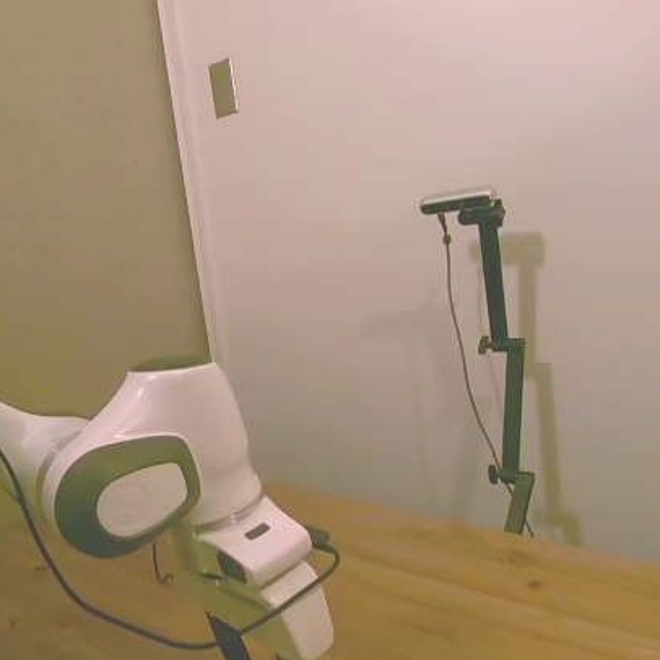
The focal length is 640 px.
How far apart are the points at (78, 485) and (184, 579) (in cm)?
22.9
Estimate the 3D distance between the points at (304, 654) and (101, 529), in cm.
18.8
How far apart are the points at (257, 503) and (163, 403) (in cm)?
12.1
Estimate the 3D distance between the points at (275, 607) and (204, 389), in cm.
17.7
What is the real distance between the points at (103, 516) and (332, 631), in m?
0.209
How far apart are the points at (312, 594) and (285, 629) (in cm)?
3.5
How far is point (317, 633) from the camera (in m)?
0.502
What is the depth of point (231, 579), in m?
0.521
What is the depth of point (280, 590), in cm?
49.1
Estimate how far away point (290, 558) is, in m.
0.497
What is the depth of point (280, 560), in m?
0.492
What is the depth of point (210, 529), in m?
0.517
